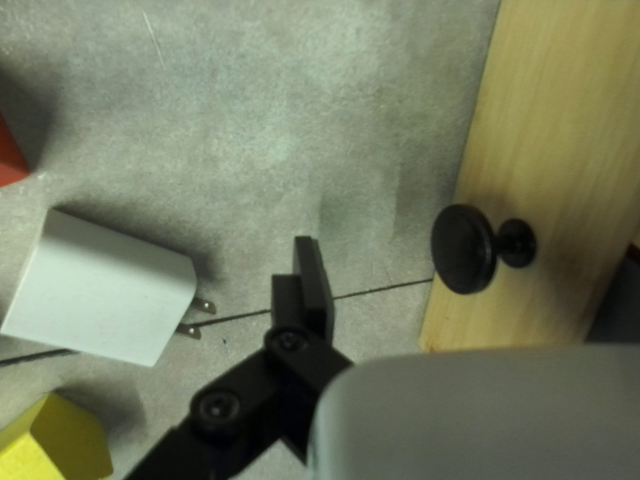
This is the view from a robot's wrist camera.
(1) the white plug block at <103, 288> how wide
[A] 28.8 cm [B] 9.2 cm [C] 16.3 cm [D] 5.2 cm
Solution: D
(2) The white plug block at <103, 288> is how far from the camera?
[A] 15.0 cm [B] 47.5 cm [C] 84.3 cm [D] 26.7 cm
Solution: A
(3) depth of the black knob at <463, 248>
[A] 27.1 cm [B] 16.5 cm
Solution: B
